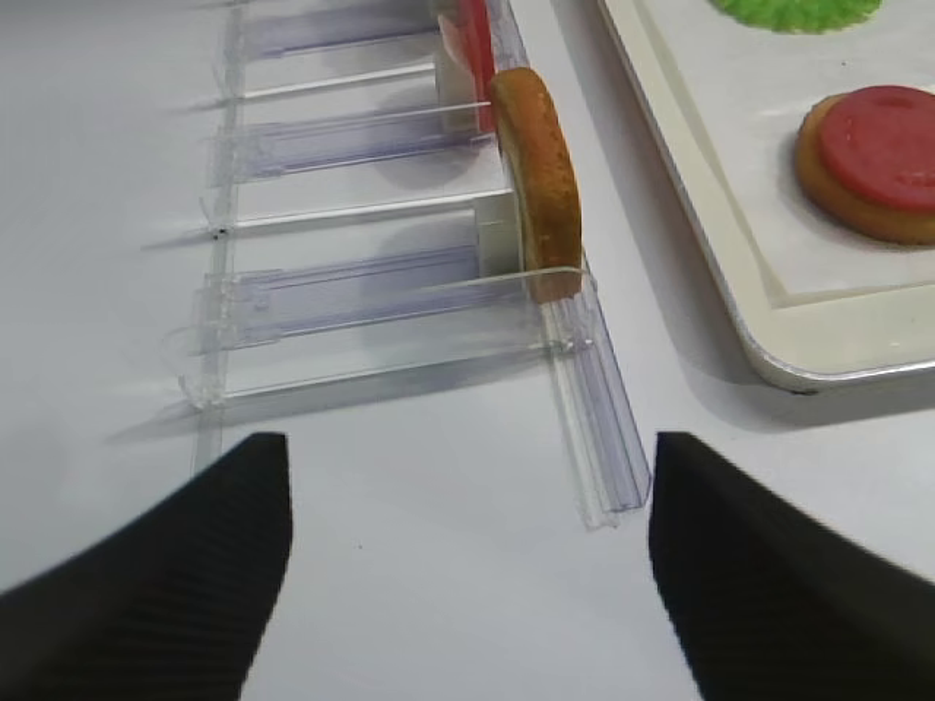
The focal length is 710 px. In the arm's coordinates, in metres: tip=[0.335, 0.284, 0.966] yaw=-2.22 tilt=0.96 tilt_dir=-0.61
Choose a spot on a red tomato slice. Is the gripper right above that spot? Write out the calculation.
Red tomato slice: at (878, 132)
Going straight down, the gripper lands at: (493, 648)
Gap right in the image ≈ 0.196 m
Gap up in the image ≈ 0.227 m
Image right, in the arm's axes = (cos(yaw), sin(yaw)) = (cos(-2.22), sin(-2.22)) = (-0.605, -0.797)
Image up, in the arm's axes = (-sin(yaw), cos(yaw)) = (0.797, -0.605)
Move = gap right · image right + gap up · image up = 0.196 · (-0.605, -0.797) + 0.227 · (0.797, -0.605) = (0.062, -0.294) m
New position = tip + move = (0.335, 0.284) + (0.062, -0.294) = (0.397, -0.010) m
Distance to move = √(0.062² + (-0.294)²) = 0.300 m
Lined up (within 0.02 m)? 0.300 ≥ 0.02, so no
